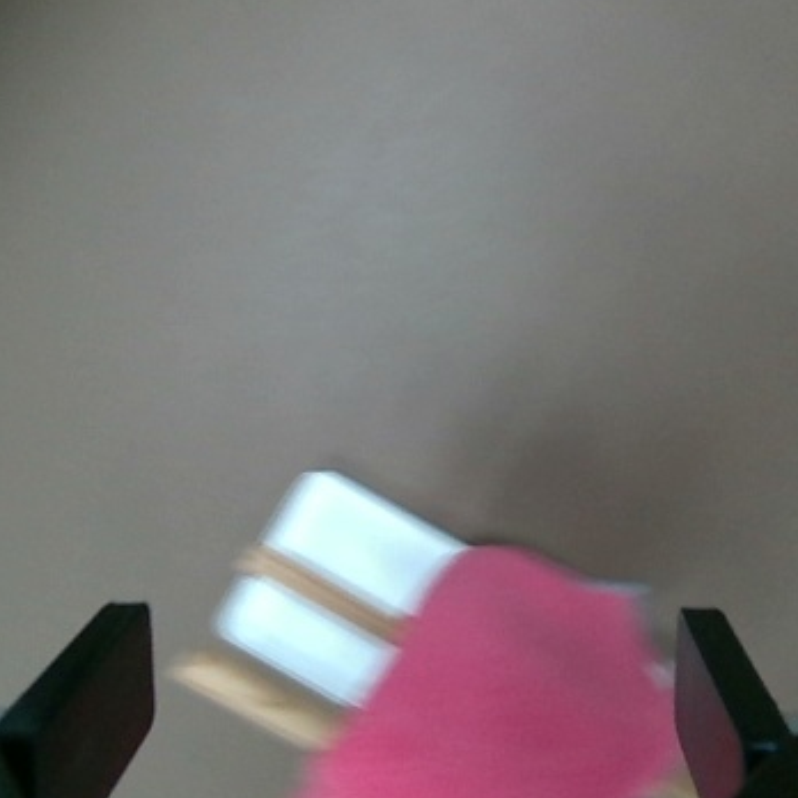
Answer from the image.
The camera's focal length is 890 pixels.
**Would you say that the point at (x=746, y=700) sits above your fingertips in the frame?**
no

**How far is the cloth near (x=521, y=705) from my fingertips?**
9.9 inches

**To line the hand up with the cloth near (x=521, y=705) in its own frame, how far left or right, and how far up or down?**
1.2 inches right; 5.5 inches down

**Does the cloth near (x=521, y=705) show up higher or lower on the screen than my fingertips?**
lower

